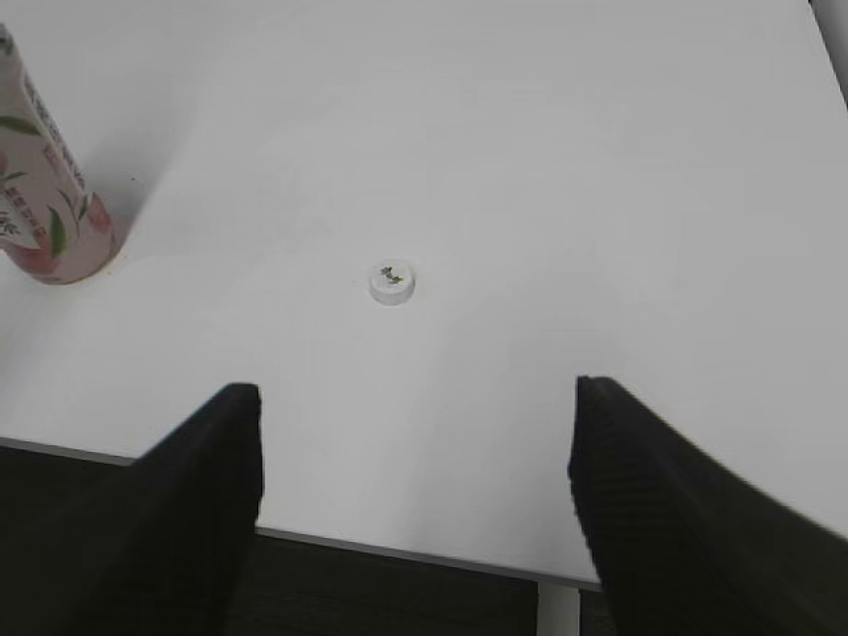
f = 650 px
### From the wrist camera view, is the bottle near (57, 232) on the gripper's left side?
Yes

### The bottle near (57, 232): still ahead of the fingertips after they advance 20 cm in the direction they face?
Yes

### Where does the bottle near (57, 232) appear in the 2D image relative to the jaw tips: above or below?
Above

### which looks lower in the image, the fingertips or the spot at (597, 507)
The spot at (597, 507)

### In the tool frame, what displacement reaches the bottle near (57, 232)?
Left: 20.7 cm, down: 5.3 cm, forward: 27.0 cm

